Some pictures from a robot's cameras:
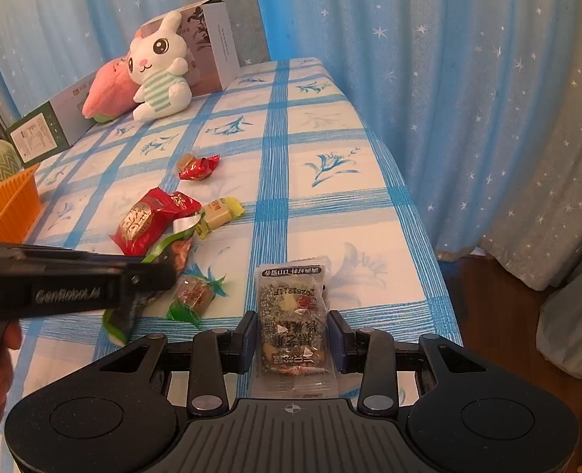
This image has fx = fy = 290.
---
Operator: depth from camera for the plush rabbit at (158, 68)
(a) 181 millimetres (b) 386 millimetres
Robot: b
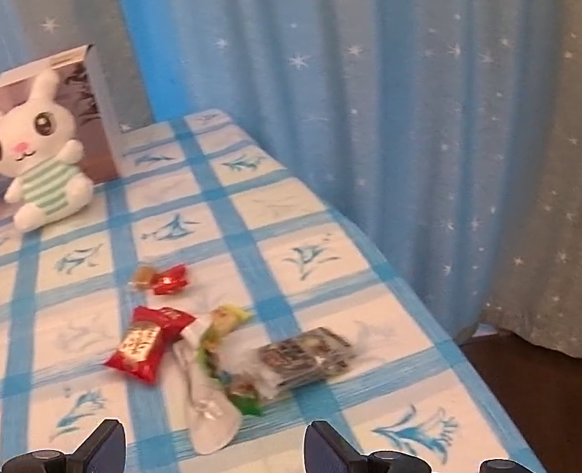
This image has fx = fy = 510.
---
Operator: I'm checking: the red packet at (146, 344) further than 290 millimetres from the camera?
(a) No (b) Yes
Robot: b
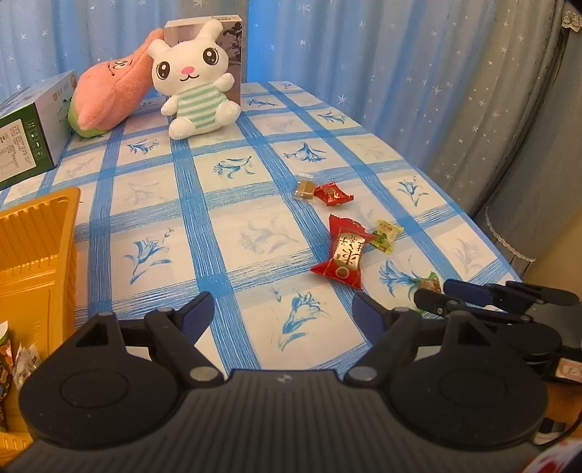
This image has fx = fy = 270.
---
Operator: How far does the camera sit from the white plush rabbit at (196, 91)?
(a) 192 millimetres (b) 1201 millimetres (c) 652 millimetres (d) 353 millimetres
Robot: d
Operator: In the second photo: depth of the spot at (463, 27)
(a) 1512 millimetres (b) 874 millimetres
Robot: b
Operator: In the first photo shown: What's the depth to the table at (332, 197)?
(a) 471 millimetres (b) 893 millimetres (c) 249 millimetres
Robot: c
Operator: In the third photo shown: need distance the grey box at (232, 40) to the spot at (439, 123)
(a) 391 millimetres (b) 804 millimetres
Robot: b
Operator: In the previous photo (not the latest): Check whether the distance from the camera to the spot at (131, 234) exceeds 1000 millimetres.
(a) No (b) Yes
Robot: a
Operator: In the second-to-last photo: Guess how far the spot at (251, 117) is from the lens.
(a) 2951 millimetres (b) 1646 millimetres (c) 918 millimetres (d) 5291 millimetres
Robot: c
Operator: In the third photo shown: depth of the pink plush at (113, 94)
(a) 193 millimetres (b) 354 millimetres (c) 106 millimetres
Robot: b
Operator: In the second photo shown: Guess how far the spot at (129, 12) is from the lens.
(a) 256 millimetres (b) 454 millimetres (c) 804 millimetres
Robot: c
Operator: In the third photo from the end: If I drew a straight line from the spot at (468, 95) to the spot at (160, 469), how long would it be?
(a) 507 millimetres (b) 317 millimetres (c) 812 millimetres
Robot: c
